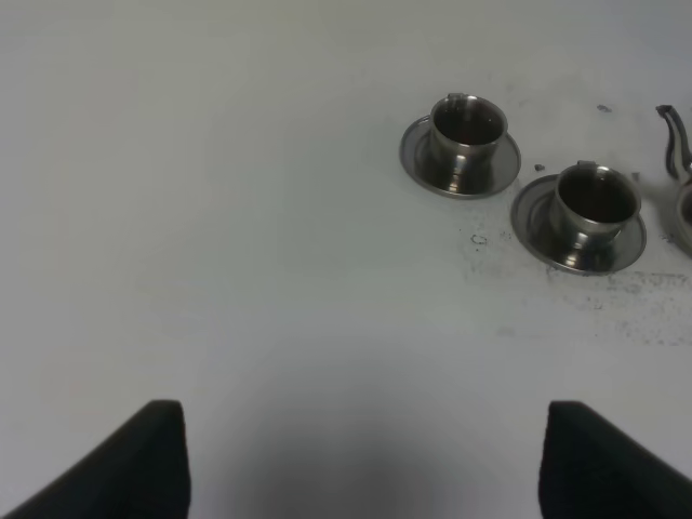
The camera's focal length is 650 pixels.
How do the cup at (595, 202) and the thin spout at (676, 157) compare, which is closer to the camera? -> The closer one is the cup.
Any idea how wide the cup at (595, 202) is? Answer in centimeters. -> The cup at (595, 202): about 6.0 centimeters.
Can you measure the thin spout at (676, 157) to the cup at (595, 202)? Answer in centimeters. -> ~12.6 centimeters
